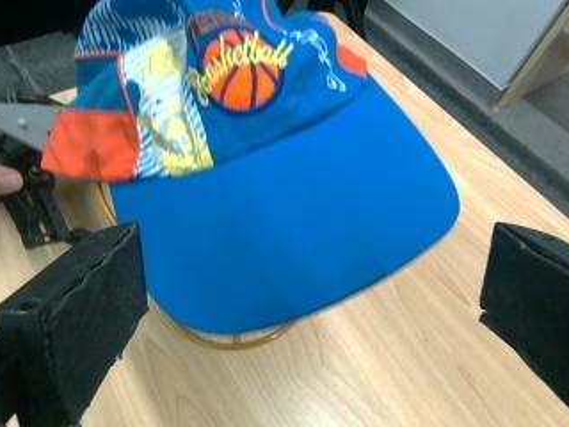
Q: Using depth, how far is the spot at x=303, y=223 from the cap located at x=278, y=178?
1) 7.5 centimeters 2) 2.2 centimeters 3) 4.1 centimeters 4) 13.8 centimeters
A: 2
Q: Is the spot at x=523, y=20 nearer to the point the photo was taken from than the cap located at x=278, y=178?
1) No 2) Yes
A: 1
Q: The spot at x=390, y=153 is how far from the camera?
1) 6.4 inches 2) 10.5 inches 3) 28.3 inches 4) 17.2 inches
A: 1
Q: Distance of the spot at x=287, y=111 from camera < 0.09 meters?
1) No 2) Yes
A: 1
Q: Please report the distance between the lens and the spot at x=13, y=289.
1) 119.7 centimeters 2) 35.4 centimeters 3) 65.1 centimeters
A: 2
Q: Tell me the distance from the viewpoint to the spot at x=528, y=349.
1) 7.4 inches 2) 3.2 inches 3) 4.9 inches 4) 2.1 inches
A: 2
